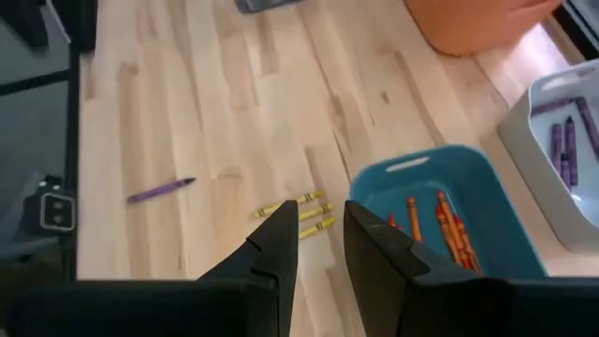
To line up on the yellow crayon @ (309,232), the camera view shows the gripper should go down.
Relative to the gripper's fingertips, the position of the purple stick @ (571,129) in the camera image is higher.
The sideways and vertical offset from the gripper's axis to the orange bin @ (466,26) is 0.197 metres to the right and 0.087 metres up.
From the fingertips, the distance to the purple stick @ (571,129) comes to 0.427 metres.
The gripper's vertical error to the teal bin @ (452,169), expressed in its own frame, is 0.066 metres down.
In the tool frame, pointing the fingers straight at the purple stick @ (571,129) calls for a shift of 0.329 metres to the right and 0.032 metres down.
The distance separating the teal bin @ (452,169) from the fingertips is 0.280 metres.
